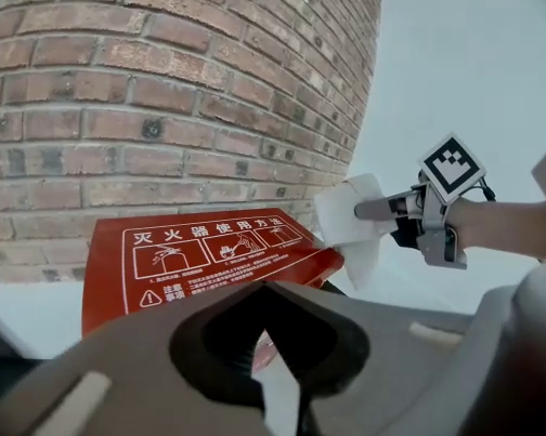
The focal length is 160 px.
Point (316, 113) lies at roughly 44.4 cm from the camera.
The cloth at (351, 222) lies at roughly 26.8 cm from the camera.
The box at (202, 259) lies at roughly 18.4 cm from the camera.
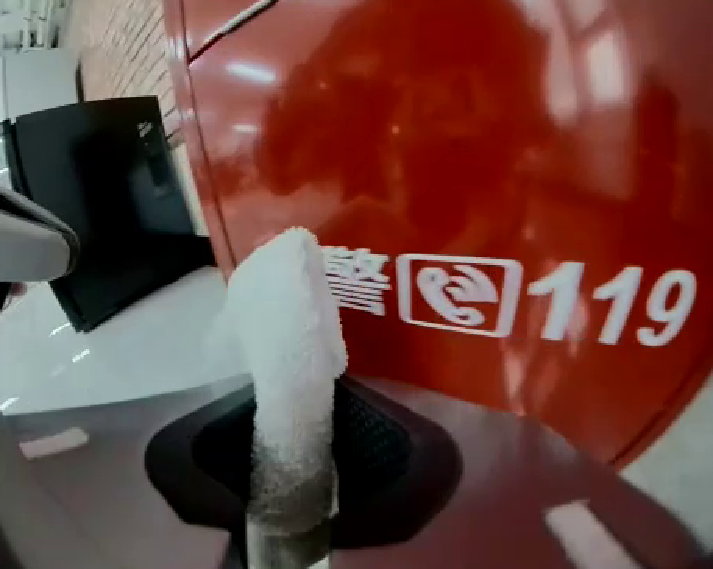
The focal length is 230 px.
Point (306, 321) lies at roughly 7.7 cm from the camera.
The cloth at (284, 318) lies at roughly 7.7 cm from the camera.
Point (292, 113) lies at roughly 8.5 cm from the camera.
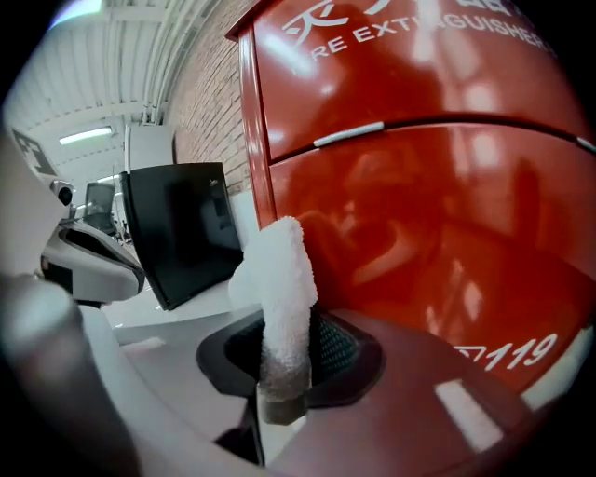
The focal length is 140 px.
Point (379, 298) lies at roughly 7.6 cm from the camera.
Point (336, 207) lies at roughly 7.9 cm from the camera.
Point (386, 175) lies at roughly 5.8 cm from the camera.
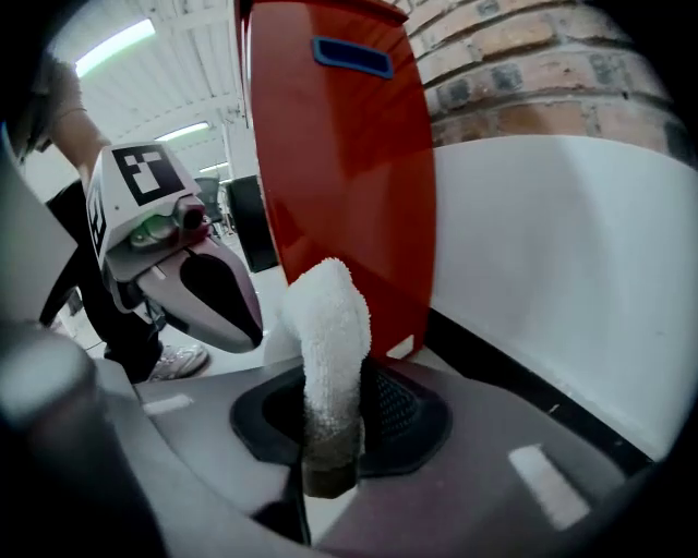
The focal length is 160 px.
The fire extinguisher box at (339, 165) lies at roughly 11.5 cm from the camera.
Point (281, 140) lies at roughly 9.1 cm from the camera.
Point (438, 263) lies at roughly 22.8 cm from the camera.
